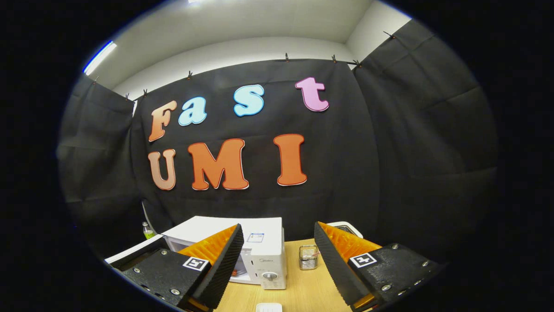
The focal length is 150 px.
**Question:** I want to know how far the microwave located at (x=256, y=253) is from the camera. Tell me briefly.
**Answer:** About 11.1 inches from the camera.

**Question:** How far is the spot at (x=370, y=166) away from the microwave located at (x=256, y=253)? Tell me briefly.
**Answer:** That's roughly 31.0 inches.

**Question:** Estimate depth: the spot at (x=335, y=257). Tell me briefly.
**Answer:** Roughly 3.0 inches.

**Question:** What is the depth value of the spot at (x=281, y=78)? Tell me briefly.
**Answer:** 32.9 inches, roughly.

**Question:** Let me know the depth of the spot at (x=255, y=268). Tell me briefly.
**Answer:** Approximately 10.8 inches.

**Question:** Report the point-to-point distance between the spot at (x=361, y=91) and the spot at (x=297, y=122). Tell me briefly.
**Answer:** Roughly 23.5 inches.

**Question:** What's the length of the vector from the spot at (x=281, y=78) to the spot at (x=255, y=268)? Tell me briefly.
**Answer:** About 41.7 inches apart.

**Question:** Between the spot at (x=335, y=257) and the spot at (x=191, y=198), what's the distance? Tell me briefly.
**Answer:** approx 35.2 inches

